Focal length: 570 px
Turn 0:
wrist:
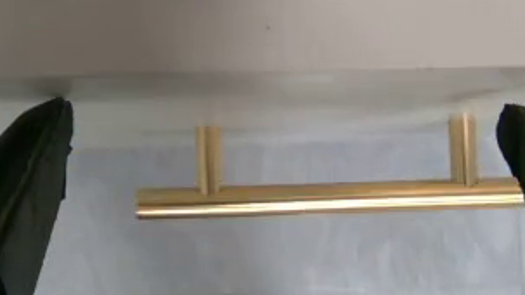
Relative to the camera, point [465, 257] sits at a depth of 0.666 m.
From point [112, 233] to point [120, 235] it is 0.010 m.
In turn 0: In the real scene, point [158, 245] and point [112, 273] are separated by 0.065 m, point to point.
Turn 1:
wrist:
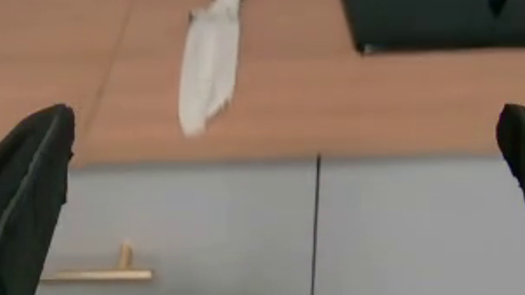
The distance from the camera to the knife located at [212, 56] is 0.405 m.
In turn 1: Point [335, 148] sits 0.382 m from the camera.
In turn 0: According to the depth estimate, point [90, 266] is 0.655 m from the camera.
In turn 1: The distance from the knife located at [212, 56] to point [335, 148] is 0.110 m.
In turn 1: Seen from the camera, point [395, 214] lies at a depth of 0.451 m.
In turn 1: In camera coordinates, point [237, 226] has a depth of 0.461 m.
